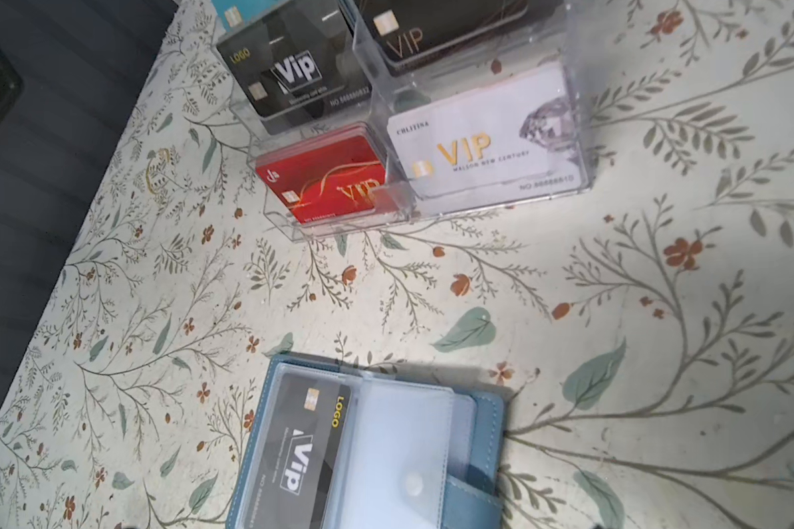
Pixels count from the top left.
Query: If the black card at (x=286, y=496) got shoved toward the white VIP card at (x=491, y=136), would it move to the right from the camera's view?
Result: yes
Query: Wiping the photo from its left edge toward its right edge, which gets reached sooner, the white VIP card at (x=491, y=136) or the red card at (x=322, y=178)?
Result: the red card
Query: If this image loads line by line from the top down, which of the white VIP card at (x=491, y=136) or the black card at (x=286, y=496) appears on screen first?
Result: the white VIP card
